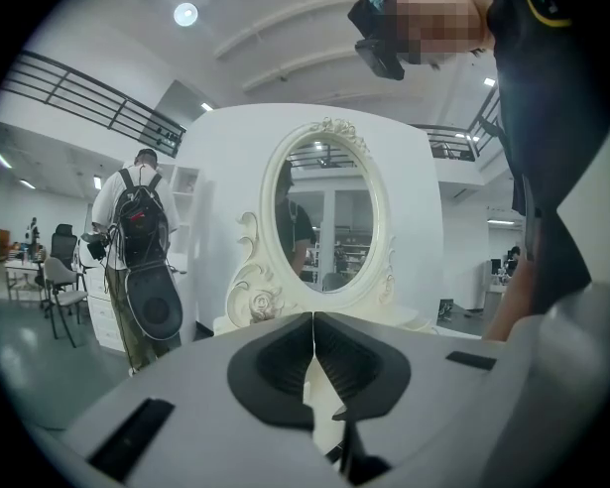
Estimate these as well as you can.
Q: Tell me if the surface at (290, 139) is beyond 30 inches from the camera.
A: Nope.
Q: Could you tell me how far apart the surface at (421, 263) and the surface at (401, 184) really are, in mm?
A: 524 millimetres.
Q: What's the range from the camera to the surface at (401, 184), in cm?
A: 85 centimetres.
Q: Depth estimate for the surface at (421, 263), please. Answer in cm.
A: 78 centimetres.
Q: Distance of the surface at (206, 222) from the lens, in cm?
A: 159 centimetres.
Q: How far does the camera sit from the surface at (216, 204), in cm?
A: 157 centimetres.
